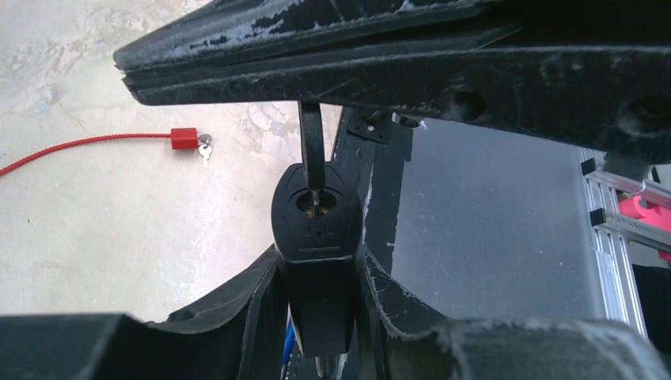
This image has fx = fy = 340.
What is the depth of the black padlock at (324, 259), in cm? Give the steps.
Real size ≈ 2.3 cm
Edge pixels: (281, 259), (360, 259)
Size in pixels = 360 - 281 = 79 px
Distance from the camera = focal length × real size / size in pixels = 340 × 2.3 / 79 = 9.9 cm
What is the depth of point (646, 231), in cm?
63.1
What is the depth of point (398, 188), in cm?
51.7
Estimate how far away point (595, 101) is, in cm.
6.4
